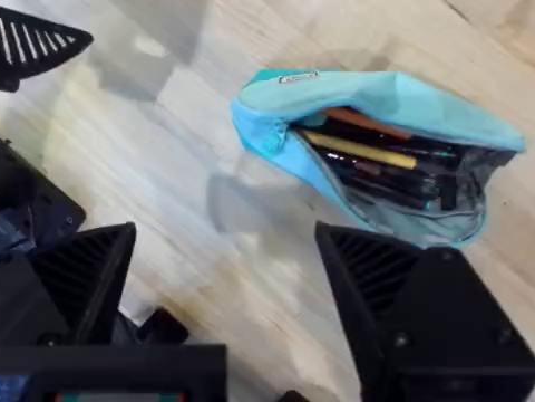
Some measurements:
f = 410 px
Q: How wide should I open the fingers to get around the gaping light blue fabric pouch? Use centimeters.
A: Maybe 11.0 centimetres.
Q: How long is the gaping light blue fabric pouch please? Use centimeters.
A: About 21.5 centimetres.
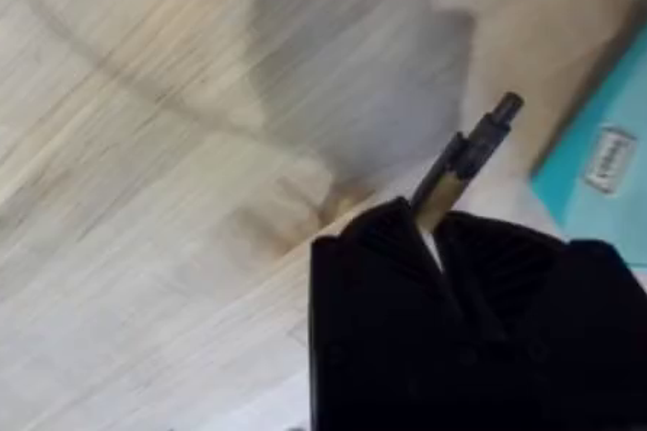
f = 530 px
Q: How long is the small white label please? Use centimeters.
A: About 3.3 centimetres.
